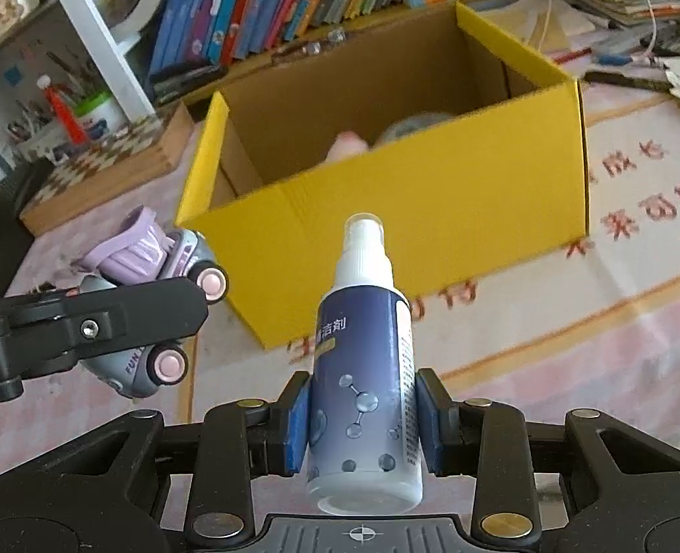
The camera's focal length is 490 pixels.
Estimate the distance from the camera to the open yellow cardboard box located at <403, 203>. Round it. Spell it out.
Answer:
eleven inches
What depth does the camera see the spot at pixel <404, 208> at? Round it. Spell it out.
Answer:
eleven inches
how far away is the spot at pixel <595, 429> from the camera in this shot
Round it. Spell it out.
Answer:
three inches
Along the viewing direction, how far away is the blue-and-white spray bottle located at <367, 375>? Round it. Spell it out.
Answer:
five inches
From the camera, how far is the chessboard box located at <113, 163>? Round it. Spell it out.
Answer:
twenty-five inches
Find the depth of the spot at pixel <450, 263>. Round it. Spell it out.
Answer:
twelve inches
